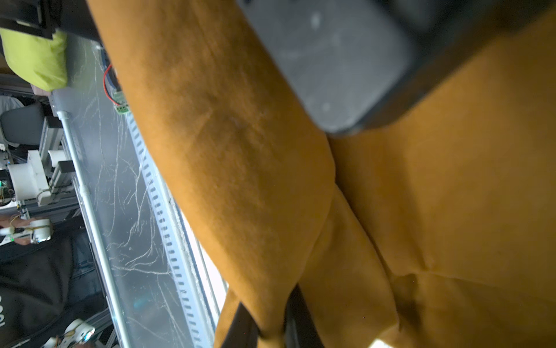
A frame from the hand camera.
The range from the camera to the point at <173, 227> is 26.4 centimeters.
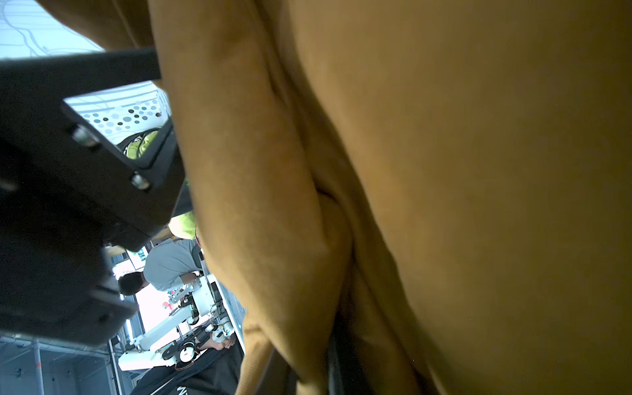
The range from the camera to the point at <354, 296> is 8.3 centimeters.
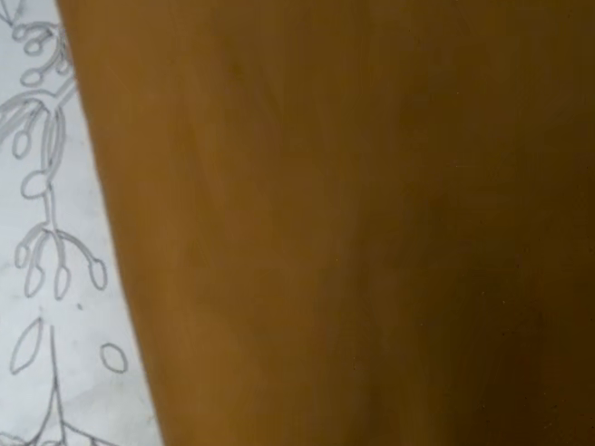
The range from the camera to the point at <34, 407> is 11.8 centimeters.
